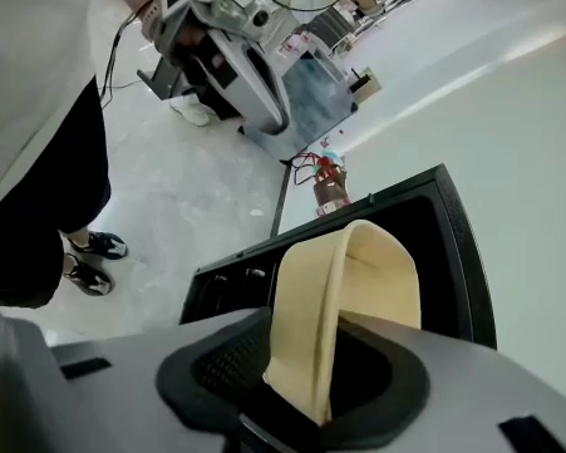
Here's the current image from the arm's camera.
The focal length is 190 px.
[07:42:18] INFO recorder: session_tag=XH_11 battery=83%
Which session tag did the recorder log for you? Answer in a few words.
XH_11
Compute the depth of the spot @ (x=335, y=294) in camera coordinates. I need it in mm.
92mm
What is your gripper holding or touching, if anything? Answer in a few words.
A curved, cream-coloured object
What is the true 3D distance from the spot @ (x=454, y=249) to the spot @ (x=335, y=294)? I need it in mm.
157mm
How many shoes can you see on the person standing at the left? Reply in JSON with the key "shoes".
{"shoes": 2}
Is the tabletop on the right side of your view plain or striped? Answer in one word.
Plain
